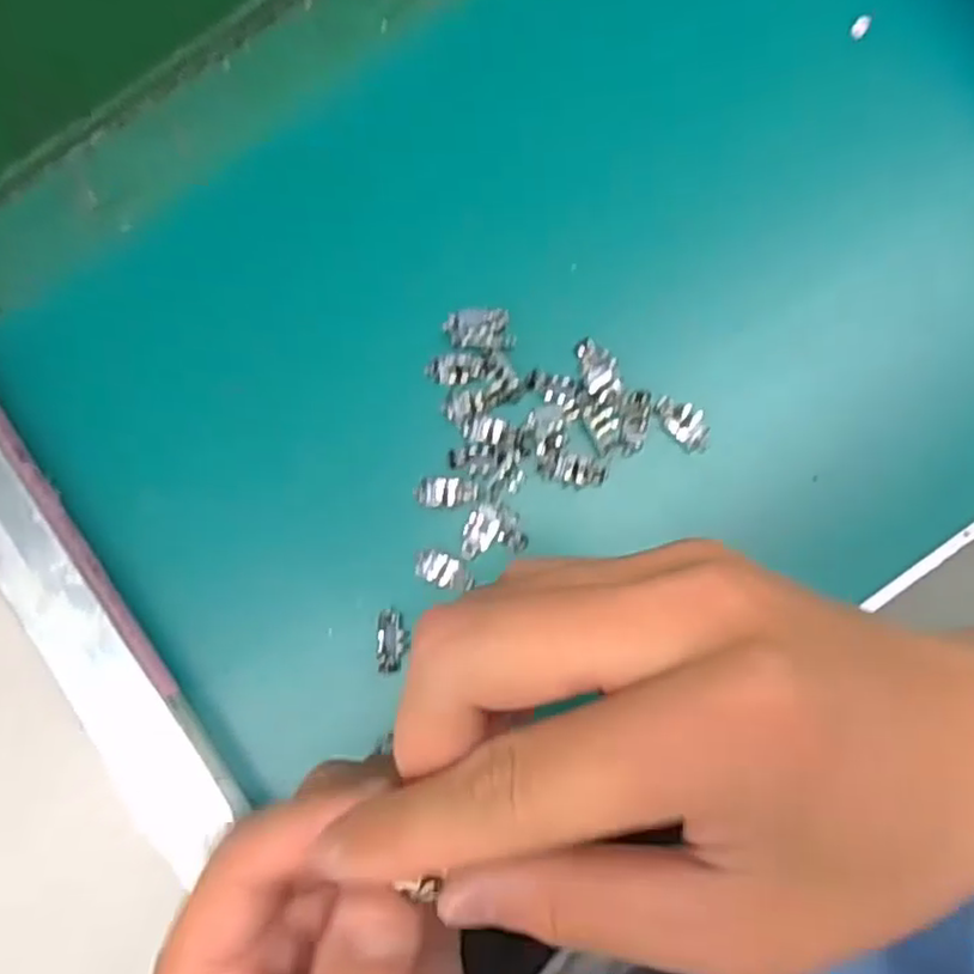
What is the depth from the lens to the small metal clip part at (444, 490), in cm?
32.2
